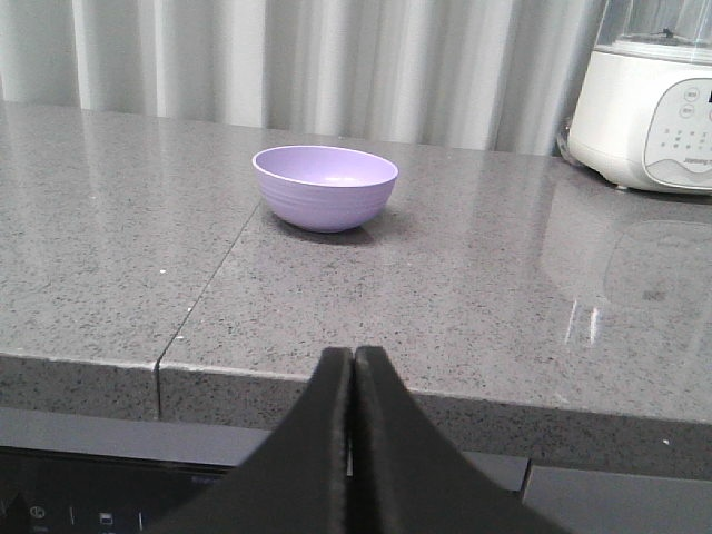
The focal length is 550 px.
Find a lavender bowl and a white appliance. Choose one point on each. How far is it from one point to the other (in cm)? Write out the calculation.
Lavender bowl: pixel (325, 189), depth ~ 45.3 cm
White appliance: pixel (641, 125), depth ~ 68.2 cm
Offset across the image ~ 38.7 cm
Depth offset = 68.2 - 45.3 = 22.9 cm
Straight-line distance = sqrt(offset across the image**2 + depth offset**2) = sqrt(38.7**2 + 22.9**2) = 45.0 cm
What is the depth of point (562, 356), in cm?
35.7
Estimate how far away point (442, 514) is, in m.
0.062
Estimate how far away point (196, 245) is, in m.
0.462
